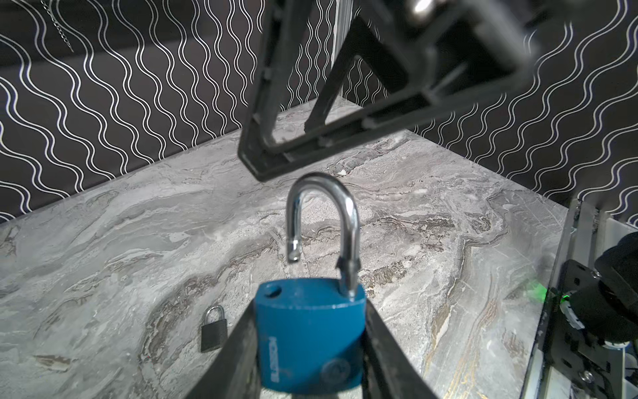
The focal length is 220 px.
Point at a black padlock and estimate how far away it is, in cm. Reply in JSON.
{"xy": [213, 330], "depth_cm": 29.3}
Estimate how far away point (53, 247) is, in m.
0.37
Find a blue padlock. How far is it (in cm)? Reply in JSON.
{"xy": [309, 312], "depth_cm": 6.9}
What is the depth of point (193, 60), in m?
0.52
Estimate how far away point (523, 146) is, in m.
0.53
